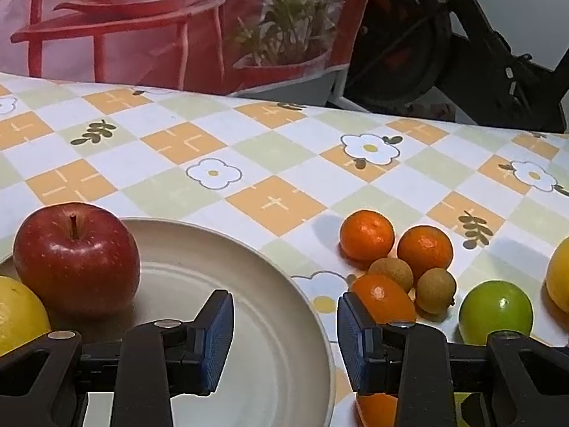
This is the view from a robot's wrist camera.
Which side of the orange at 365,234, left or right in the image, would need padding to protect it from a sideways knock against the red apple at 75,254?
left
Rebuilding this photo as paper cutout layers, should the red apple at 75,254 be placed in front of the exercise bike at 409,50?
yes
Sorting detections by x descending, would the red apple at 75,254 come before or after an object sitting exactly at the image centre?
after
